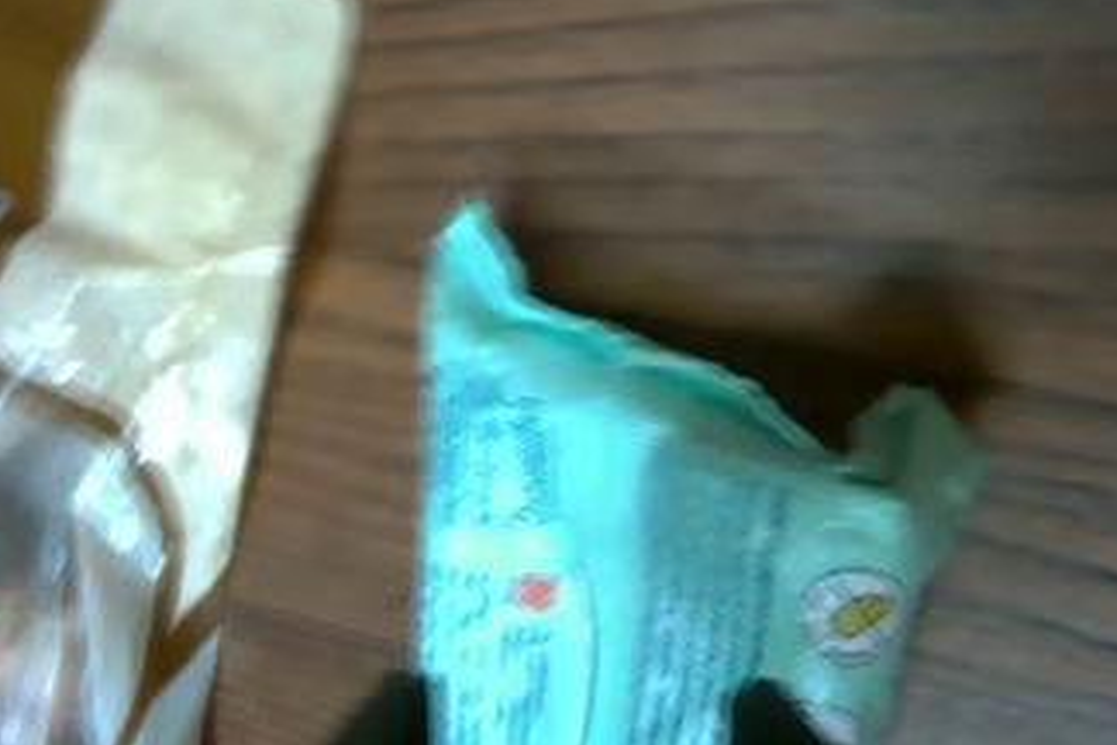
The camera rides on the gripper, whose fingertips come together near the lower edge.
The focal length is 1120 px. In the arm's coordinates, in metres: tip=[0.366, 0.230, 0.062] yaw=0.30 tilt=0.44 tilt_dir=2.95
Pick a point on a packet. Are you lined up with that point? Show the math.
Packet: at (677, 553)
Where the gripper would land: (726, 544)
Gap right in the image ≈ -0.007 m
Gap up in the image ≈ -0.003 m
Image right, in the arm's axes = (cos(yaw), sin(yaw)) = (cos(0.30), sin(0.30)) = (0.955, 0.296)
Image up, in the arm's axes = (-sin(yaw), cos(yaw)) = (-0.296, 0.955)
Move = gap right × image right + gap up × image up = -0.007 × (0.955, 0.296) + (-0.003) × (-0.296, 0.955) = (-0.006, -0.005) m
New position = tip + move = (0.366, 0.230) + (-0.006, -0.005) = (0.360, 0.225) m
Distance to move = √((-0.006)² + (-0.005)²) = 0.008 m
Lined up (within 0.02 m)? 0.008 < 0.02, so yes
